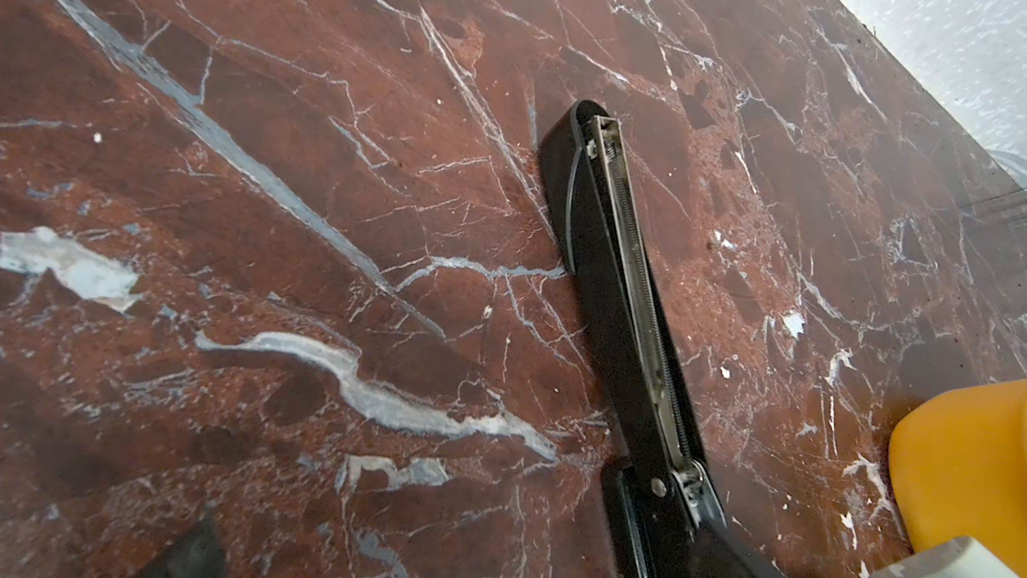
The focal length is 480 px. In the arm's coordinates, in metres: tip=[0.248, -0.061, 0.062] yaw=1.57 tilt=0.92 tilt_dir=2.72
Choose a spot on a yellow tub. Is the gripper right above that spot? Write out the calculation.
Yellow tub: pixel (1009, 460)
Spot straight below the gripper: (362, 522)
Error right in the picture ≈ 0.306 m
Error up in the picture ≈ 0.013 m
Picture right, in the arm's axes = (cos(yaw), sin(yaw)) = (cos(1.57), sin(1.57)) = (0.001, 1.000)
Picture up, in the arm's axes = (-sin(yaw), cos(yaw)) = (-1.000, 0.001)
Move = error right * picture right + error up * picture up = 0.306 * (0.001, 1.000) + 0.013 * (-1.000, 0.001) = (-0.013, 0.306) m
Goal = tip + move = (0.248, -0.061) + (-0.013, 0.306) = (0.235, 0.245) m
Distance to move = sqrt((-0.013)^2 + 0.306^2) = 0.306 m
Lined up (within 0.02 m)? 0.306 >= 0.02, so no
